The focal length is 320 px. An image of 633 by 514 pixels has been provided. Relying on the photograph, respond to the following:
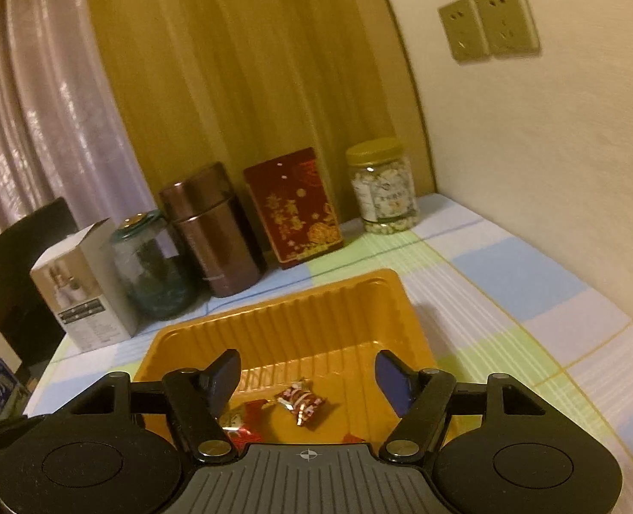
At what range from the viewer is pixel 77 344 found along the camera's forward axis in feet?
1.447

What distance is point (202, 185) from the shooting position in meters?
0.424

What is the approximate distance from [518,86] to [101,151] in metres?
1.481

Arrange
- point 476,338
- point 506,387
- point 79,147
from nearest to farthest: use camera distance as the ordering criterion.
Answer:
1. point 506,387
2. point 476,338
3. point 79,147

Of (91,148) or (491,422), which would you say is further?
(91,148)

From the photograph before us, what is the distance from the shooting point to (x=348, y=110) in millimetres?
505

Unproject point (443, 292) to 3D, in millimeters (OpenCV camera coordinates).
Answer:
(145, 38, 345)

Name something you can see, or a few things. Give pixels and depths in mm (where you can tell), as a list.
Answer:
- orange plastic tray (309, 312): 306 mm
- red candy (300, 402): 249 mm
- dark chair (22, 274)

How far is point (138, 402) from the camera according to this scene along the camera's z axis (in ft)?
0.253

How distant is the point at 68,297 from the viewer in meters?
0.401

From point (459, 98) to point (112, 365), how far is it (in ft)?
2.179

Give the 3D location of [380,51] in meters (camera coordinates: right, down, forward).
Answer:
(0.112, -0.359, 0.469)

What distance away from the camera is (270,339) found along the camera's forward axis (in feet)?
1.037

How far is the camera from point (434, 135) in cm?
52.8

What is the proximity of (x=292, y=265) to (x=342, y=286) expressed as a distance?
20.9 cm

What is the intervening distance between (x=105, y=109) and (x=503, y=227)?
149.8 centimetres

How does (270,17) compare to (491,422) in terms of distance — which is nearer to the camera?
(491,422)

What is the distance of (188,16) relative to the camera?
1.257ft
